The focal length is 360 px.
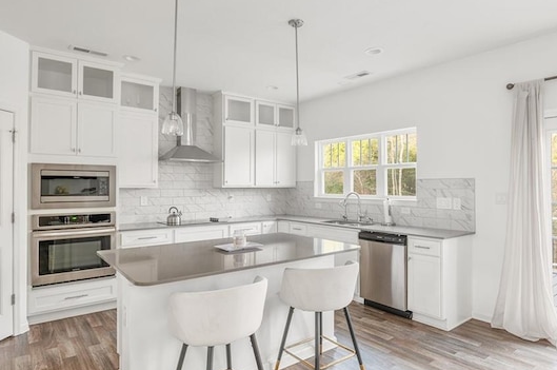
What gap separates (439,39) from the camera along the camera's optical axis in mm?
3219

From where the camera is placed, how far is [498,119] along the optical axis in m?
3.43

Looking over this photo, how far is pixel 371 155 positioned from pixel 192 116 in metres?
2.55

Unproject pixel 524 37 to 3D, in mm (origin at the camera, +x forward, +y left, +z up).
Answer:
(3140, -2244, 1342)

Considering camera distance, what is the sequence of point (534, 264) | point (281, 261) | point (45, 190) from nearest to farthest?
point (281, 261)
point (534, 264)
point (45, 190)

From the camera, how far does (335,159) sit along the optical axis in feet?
17.7

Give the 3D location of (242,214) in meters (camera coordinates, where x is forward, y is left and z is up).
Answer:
(5.73, 0.56, -0.47)

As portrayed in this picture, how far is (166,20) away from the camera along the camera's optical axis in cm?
294

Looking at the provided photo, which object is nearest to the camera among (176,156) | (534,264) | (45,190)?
(534,264)

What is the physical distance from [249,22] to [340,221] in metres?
2.79

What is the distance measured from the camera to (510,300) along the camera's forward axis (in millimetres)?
3175

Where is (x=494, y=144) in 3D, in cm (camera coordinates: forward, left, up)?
(346, -215, 40)

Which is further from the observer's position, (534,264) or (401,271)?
(401,271)

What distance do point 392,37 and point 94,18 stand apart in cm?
252

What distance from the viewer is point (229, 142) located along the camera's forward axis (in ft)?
17.0

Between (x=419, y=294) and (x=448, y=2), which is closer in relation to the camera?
(x=448, y=2)

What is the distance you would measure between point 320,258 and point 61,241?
265 cm

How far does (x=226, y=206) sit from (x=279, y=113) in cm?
171

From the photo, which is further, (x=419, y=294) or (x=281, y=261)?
(x=419, y=294)

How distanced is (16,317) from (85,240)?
87 centimetres

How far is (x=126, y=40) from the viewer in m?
3.37

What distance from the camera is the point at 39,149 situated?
3596 mm

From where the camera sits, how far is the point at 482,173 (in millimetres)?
3554
